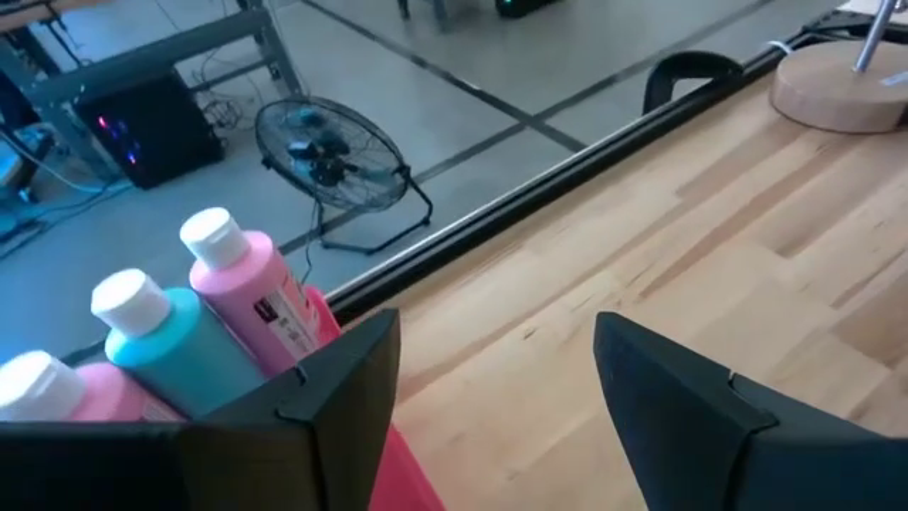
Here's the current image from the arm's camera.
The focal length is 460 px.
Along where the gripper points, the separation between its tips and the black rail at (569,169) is 37.0 cm.
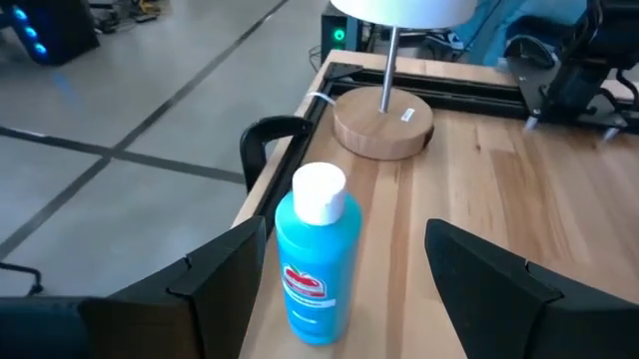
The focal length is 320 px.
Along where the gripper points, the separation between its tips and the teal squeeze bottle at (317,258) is 5.2 cm.
